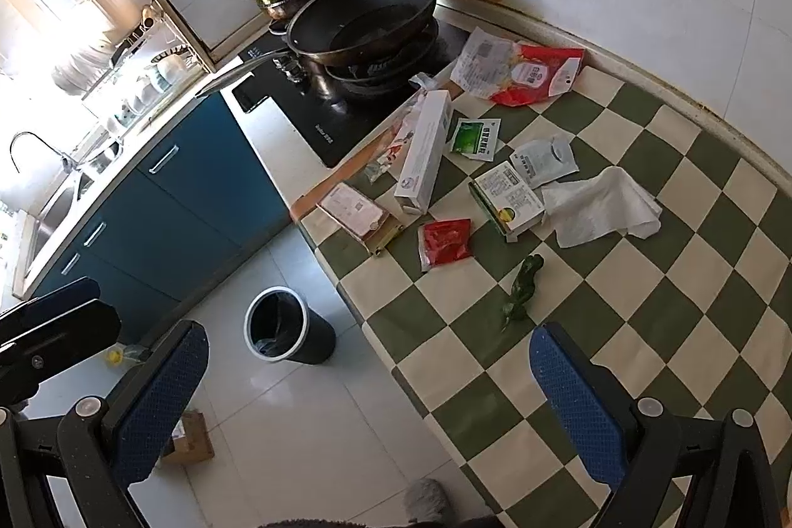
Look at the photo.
Prompt: Say which is more distant from the camera: the dark bin or the crumpled white tissue.
Response: the dark bin

Prompt: Say which is more distant from the camera: the red-and-white bag or the green wrapper.
Response: the red-and-white bag

Prompt: Say which is more distant from the camera: the wok or the red packet.
Response: the wok

Prompt: Say which is more distant from the camera: the green-and-cream checked cloth or the long white box seen at (x=425, y=152).
Response: the long white box

Prompt: Tell me how far it is between the red packet seen at (x=445, y=242) and the red-and-white bag seen at (x=528, y=70).
Response: It's about 34.6 centimetres.

Prompt: Say the depth of the green medicine box seen at (x=509, y=202).
Response: It's about 50.0 centimetres away.

